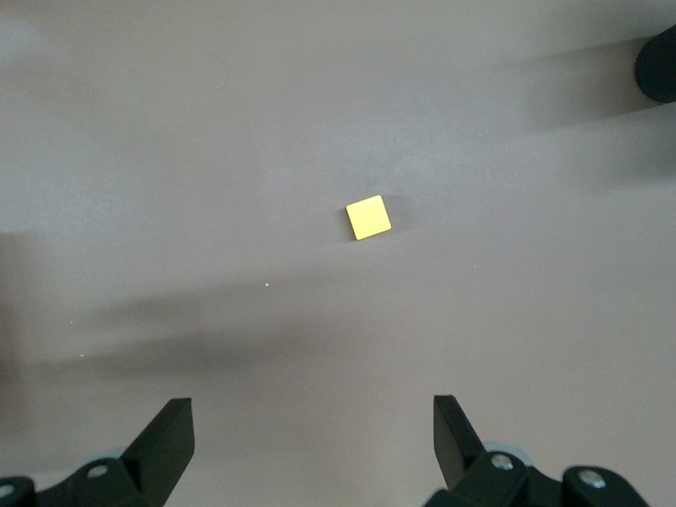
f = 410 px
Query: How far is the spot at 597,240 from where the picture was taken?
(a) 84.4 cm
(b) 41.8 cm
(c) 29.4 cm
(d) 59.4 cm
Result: (d) 59.4 cm
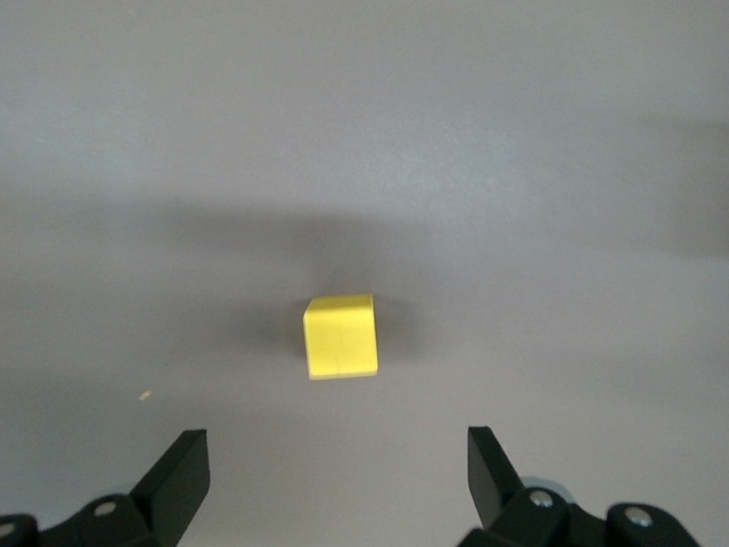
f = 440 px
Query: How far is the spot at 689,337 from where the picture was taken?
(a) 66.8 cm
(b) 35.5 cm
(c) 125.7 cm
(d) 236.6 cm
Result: (b) 35.5 cm
